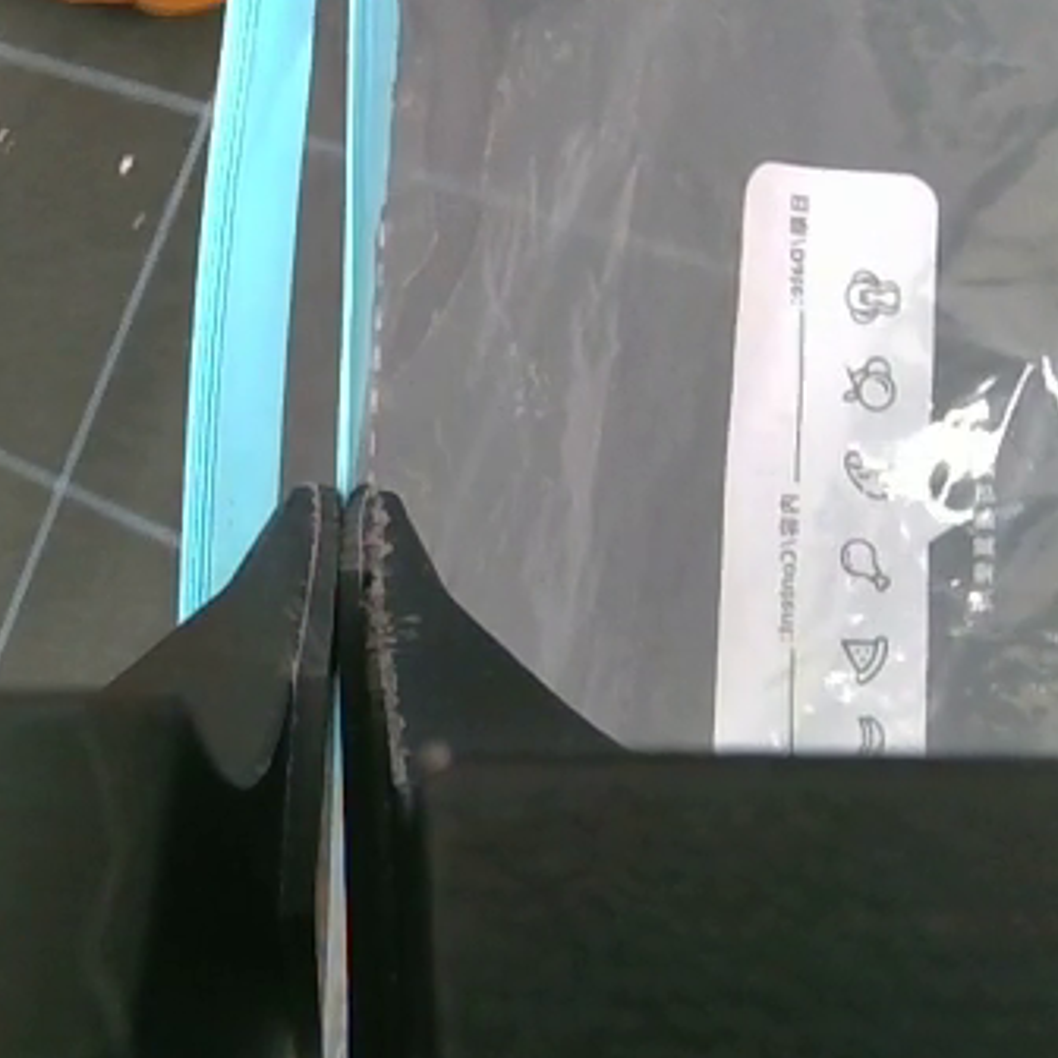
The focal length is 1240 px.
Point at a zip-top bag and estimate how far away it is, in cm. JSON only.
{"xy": [706, 4], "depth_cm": 28.0}
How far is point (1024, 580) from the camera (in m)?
0.243
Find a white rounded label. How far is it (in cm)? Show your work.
Pixel: (832, 458)
Opposite edges: (727, 456), (925, 462)
Span in pixels = sqrt((925 - 727)**2 + (462 - 456)**2) = 198 px
Actual span ~ 4.0 cm
Depth = focal length * actual span / span in pixels = 1240 * 4.0 / 198 = 25.1 cm
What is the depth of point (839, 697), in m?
0.251
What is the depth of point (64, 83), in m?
0.350
